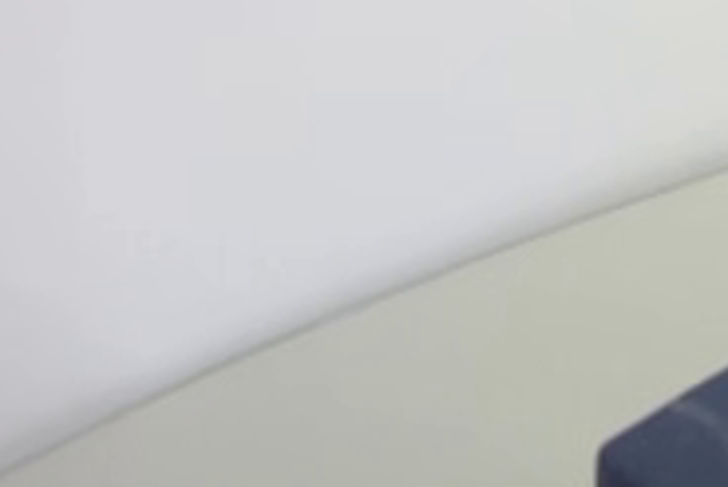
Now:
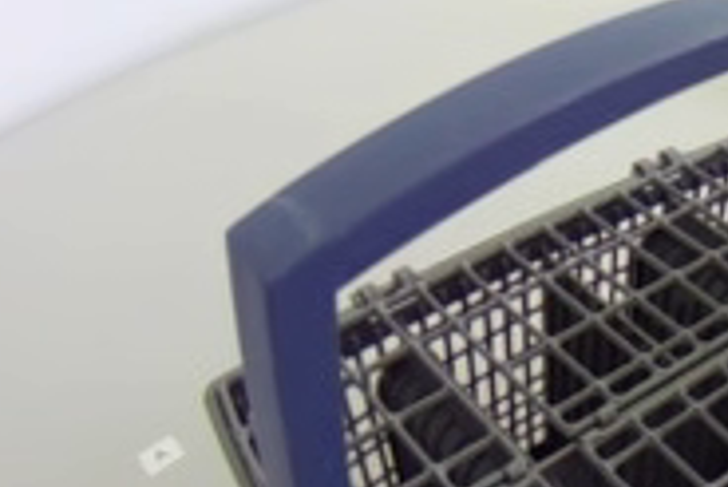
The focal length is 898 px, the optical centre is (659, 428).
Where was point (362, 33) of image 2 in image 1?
[712, 262]
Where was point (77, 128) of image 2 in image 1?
[341, 368]
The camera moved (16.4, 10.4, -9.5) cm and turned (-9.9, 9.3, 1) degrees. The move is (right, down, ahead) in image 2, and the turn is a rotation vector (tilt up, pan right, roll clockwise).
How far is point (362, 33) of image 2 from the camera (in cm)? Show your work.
Same point in image 1: (712, 262)
Lens distortion: too large to triangulate
Depth by eye ~ 58.6 cm
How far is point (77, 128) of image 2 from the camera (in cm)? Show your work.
Same point in image 1: (341, 368)
Lens distortion: too large to triangulate
Depth by eye ~ 49.6 cm
